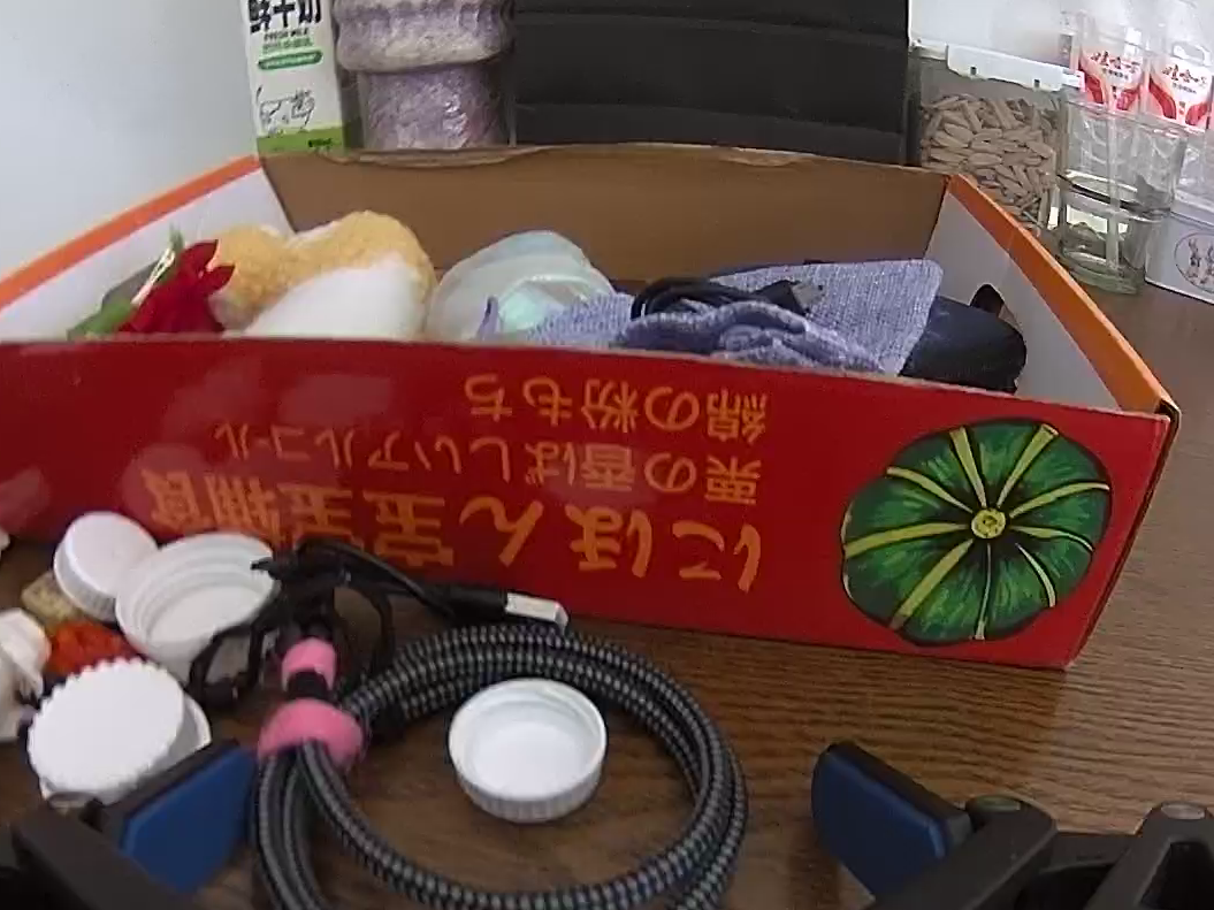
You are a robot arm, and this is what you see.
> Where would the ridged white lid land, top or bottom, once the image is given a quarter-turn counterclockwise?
bottom
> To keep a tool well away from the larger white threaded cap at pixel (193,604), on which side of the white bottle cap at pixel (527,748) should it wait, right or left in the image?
right
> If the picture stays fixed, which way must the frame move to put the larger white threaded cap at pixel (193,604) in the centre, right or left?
left
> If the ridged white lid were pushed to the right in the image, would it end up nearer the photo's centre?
yes
